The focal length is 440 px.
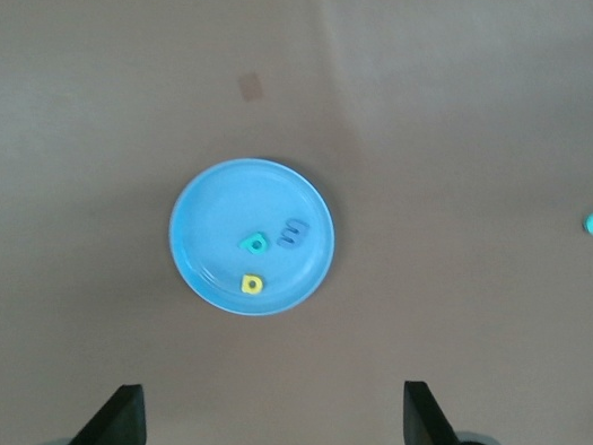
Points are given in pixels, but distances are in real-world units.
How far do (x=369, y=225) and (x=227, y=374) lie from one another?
28.4 cm

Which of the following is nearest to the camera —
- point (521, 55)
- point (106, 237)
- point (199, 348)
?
point (521, 55)

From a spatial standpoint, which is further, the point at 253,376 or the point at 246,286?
the point at 253,376

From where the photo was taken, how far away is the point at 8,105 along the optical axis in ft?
1.687

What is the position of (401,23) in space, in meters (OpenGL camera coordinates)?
(0.118, 0.224, -0.488)

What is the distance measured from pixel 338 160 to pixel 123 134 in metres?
0.257

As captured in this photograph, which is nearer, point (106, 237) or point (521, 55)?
point (521, 55)

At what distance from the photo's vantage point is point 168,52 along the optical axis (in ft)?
1.634

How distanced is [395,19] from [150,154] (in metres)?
0.323

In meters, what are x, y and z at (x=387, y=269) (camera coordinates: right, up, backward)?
(0.118, -0.060, -0.563)

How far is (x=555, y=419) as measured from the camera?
2.026 feet

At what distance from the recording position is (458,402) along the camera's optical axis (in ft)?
2.009

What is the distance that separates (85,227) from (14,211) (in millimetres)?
89

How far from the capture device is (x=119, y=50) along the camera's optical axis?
498mm

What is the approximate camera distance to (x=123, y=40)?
0.495m

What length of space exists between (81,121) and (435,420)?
524 millimetres

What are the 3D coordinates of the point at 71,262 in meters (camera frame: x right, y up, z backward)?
(-0.289, -0.052, -0.564)

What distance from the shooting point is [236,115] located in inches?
20.30

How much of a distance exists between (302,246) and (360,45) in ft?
0.808

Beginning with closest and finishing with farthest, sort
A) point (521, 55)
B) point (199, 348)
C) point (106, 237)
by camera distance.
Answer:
point (521, 55), point (106, 237), point (199, 348)

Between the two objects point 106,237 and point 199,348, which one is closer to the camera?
point 106,237

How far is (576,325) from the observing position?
580mm

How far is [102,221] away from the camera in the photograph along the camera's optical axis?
55.0cm
